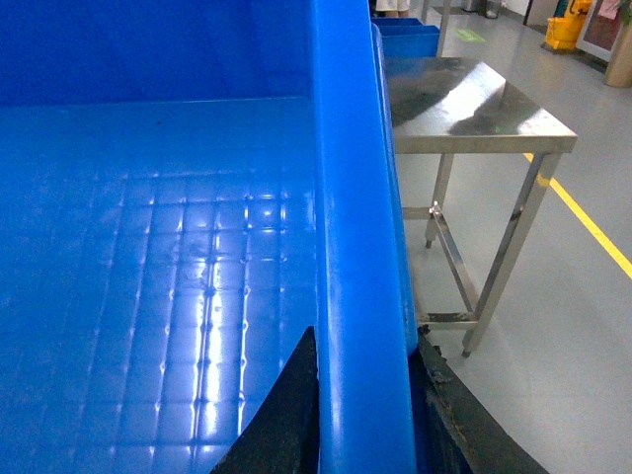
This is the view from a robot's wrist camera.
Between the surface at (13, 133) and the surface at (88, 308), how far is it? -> Roughly 15.7 cm
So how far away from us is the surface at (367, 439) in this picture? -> Roughly 6.5 cm
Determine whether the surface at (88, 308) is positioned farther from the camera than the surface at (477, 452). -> Yep
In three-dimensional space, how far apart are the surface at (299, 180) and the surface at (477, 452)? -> Roughly 22.0 cm
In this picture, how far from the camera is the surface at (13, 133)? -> Roughly 28.8 cm
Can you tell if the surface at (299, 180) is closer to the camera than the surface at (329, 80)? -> Nope
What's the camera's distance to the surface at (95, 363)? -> Roughly 22.4 cm
